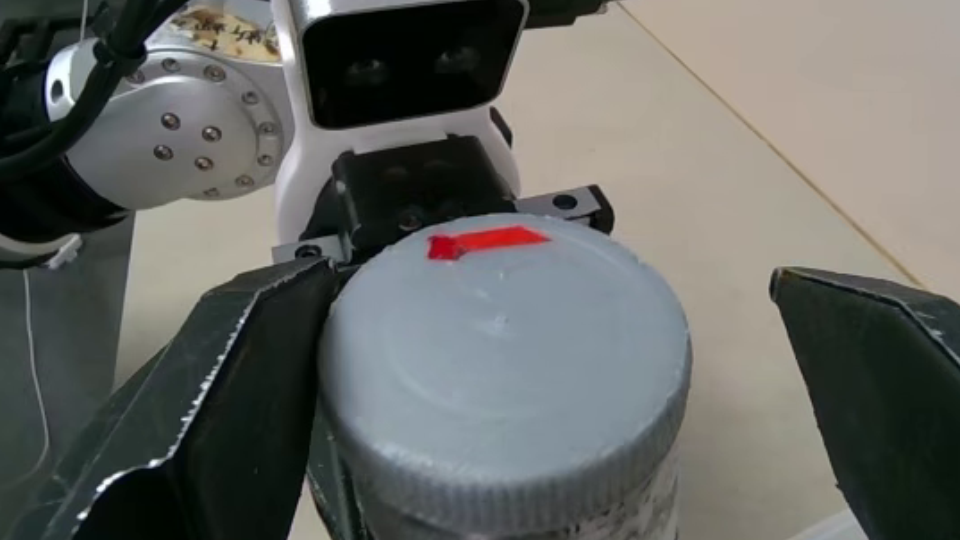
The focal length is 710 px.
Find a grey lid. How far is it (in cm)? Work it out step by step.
Position in the image: (503, 387)
Edges: (320, 374), (689, 374)
Span in the image = 689 - 320 = 369 px
Physical span ~ 4.5 cm
Depth = focal length * physical span / span in the image = 710 * 4.5 / 369 = 8.7 cm
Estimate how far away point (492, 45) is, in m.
0.14
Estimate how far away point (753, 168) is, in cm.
44.8
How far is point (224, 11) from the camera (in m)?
0.22
